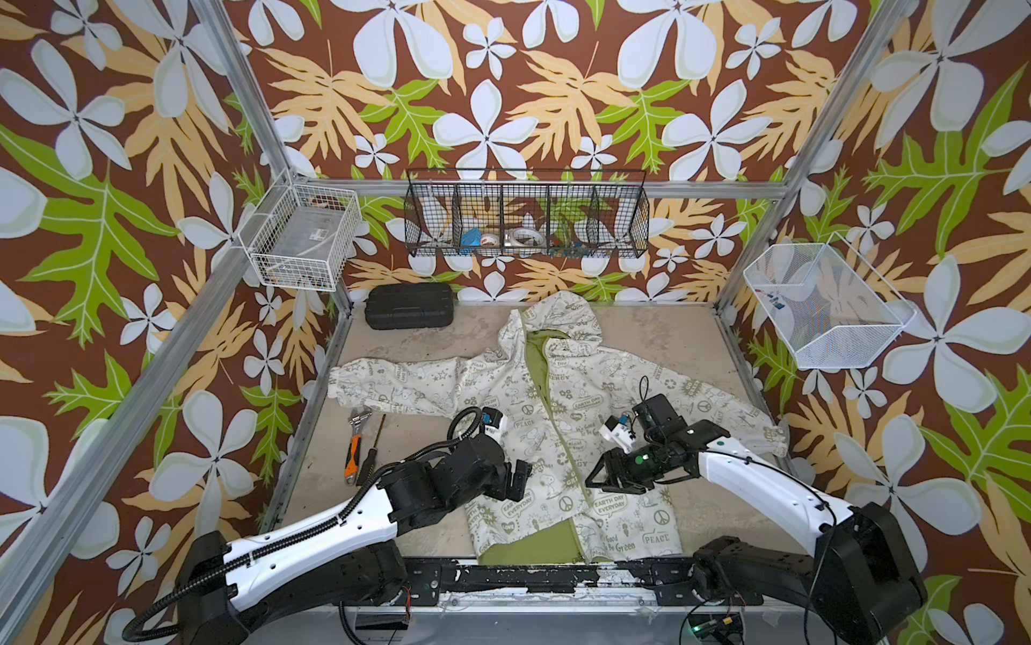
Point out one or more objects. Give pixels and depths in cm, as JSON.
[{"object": "white mesh basket", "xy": [832, 309], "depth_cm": 83.0}, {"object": "white wire basket", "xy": [305, 237], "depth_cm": 87.3}, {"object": "black wire shelf basket", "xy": [470, 212], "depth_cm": 97.7}, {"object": "larger tape roll", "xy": [535, 237], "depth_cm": 99.5}, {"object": "black plastic case", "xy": [388, 306], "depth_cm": 116.1}, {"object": "blue object in basket", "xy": [473, 237], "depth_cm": 94.4}]
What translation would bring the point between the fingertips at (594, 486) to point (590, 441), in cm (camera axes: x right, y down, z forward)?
1.8, -5.6, 13.8
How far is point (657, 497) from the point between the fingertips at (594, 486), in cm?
16.4
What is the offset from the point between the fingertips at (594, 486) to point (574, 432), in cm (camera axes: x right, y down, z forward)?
-1.6, -7.3, 15.8
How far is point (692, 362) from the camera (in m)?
1.111
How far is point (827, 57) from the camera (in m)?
0.764
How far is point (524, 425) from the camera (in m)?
0.956
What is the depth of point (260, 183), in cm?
85.6
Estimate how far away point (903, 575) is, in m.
0.421
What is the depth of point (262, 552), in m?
0.435
